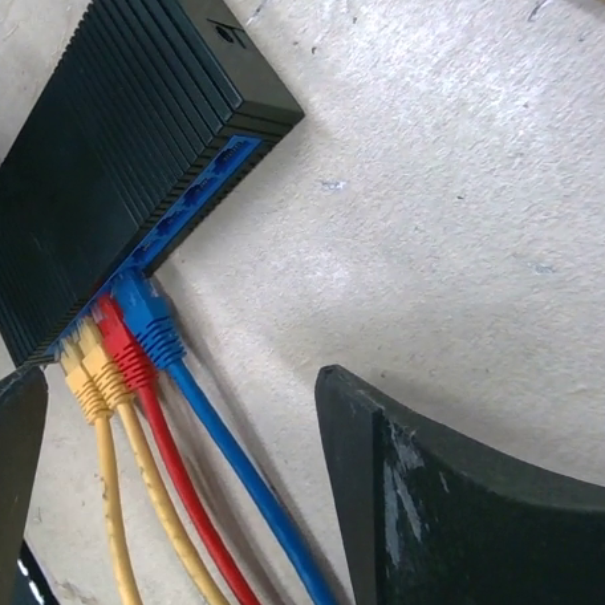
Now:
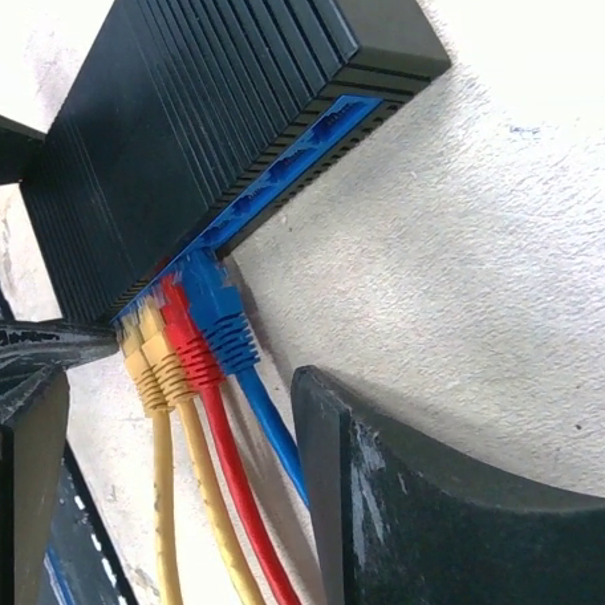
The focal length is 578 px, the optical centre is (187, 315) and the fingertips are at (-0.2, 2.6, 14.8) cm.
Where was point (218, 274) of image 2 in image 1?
[146, 287]
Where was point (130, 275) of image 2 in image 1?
[70, 297]
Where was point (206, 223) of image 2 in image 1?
[135, 243]
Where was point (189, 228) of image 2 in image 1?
[121, 248]
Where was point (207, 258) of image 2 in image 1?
[137, 275]
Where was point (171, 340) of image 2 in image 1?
[109, 349]
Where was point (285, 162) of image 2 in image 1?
[196, 189]
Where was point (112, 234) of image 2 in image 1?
[54, 259]
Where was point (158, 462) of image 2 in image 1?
[105, 461]
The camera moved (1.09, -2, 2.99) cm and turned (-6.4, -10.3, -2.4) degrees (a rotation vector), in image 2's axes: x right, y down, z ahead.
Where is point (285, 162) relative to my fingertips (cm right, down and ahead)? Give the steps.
Match in image 1: (196, 189)
Lens distortion: small
With the camera's turn undone = (196, 189) rotated by (6.4, 10.3, 2.4) degrees = (310, 119)
Disparity in y = 119 - 162 = -43 px
Pixels from centre = 119 - 315 = -196 px
Depth = (focal length * move down - pixels from centre * move ahead) / disparity = (578 * (-2) - (-196) * 2.99) / (-43) = (-1156 - (-586.04)) / (-43) = -569.96 / (-43) = 13.3 cm
Right of the camera = (x - centre x) * depth / focal length = (285 - 187) * 13.3 / 578 = 2.3 cm
Down from the camera = (y - centre y) * depth / focal length = (162 - 315) * 13.3 / 578 = -3.5 cm
Offset = (right, down, depth) - fingertips = (2.3, -3.5, 13.3) - (-0.2, 2.6, 14.8) = (2.5, -6.1, -1.5) cm
Between the fingers? no
